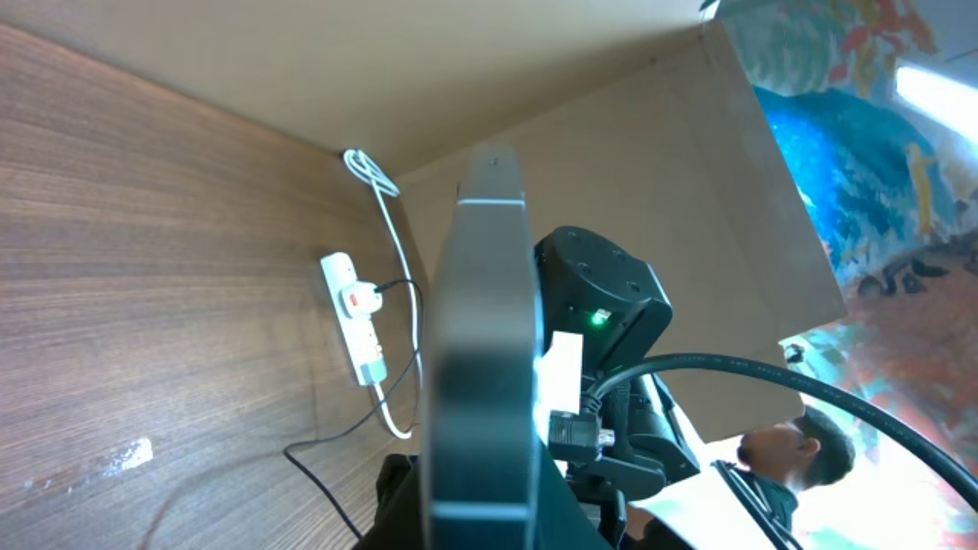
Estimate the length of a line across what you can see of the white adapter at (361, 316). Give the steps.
Actual size ≈ 20.2 cm
Opposite edges: (341, 252), (381, 379)
Size in pixels = √((381 − 341)² + (379 − 252)²) = 133 px
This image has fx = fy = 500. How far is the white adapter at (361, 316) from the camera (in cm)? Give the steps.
Distance = focal length × actual size ÷ size in pixels = 500 × 20.2 ÷ 133 = 75.9 cm
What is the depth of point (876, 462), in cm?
212.0
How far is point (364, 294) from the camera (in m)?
0.722
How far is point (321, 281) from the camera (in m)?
0.724
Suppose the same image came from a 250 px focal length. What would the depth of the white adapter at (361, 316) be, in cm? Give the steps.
Distance = focal length × actual size ÷ size in pixels = 250 × 20.2 ÷ 133 = 38.0 cm
